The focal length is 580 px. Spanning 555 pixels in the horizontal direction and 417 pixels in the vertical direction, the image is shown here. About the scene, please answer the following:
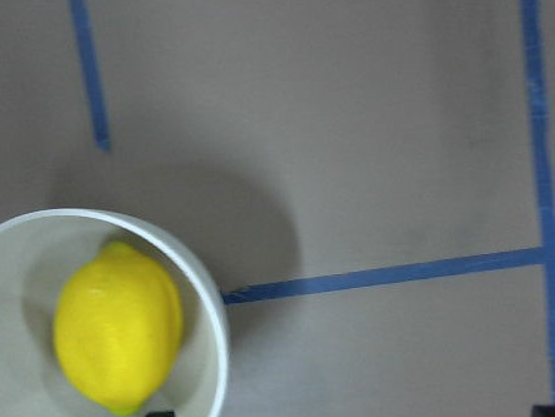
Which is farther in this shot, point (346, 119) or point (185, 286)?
point (185, 286)

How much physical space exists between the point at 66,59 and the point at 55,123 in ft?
0.12

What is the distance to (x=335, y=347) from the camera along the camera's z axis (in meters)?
0.35

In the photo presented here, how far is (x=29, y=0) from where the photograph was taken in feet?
1.12

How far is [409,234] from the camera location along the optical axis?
33.6cm

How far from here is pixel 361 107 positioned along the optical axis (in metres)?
0.33

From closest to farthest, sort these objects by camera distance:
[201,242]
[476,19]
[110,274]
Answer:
[476,19]
[110,274]
[201,242]

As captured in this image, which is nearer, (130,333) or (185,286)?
(130,333)

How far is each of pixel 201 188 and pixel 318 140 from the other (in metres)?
0.07

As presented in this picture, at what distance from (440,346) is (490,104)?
0.14 metres

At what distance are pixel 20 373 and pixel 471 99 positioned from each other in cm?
31.0

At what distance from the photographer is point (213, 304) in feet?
1.01

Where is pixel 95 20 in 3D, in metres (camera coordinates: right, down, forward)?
(-0.104, -0.107, 0.339)

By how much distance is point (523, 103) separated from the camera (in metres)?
0.31

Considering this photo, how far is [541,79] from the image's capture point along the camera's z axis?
0.31 metres

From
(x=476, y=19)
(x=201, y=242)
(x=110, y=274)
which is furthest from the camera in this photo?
(x=201, y=242)

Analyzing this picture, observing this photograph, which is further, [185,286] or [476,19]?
[185,286]

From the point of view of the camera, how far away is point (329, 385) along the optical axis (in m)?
0.36

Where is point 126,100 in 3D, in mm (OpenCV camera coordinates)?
(-88, -63, 345)

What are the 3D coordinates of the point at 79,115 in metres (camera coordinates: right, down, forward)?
(-0.117, -0.055, 0.350)

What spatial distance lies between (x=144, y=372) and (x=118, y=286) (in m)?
0.05

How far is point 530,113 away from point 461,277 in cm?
10.0

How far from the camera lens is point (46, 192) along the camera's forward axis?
1.190 ft
